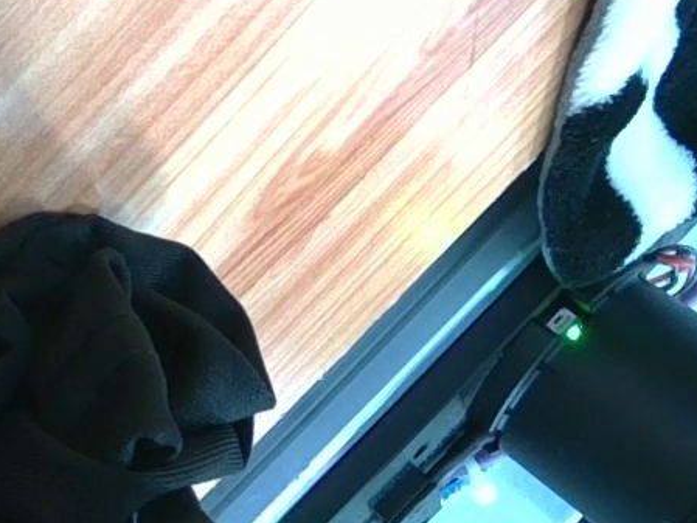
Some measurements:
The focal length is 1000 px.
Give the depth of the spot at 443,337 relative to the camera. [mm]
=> 280
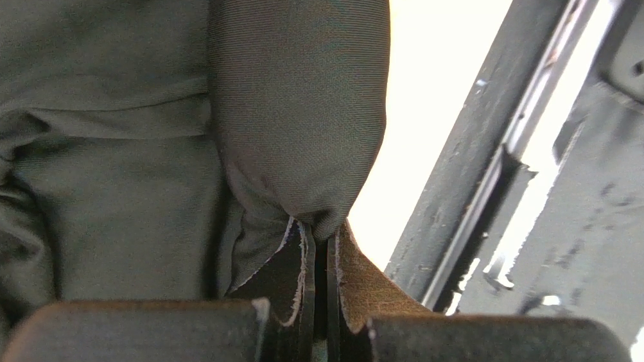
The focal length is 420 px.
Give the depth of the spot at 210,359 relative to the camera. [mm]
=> 31
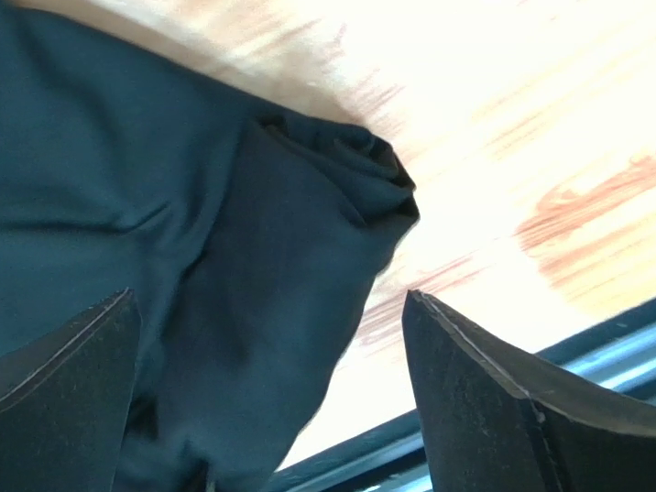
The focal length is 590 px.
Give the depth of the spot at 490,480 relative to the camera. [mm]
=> 92
